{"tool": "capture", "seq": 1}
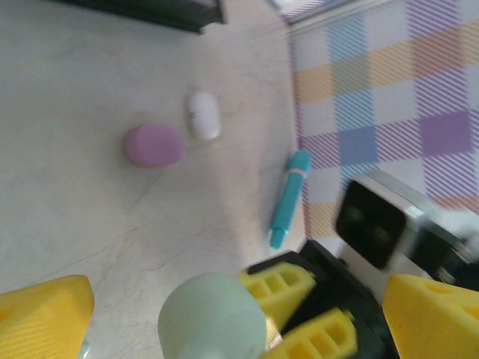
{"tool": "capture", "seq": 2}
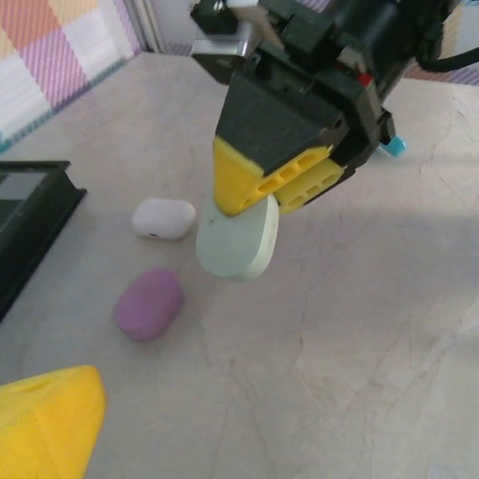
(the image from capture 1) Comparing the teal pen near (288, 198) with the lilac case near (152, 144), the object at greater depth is the teal pen.
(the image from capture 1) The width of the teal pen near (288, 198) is 4 centimetres.
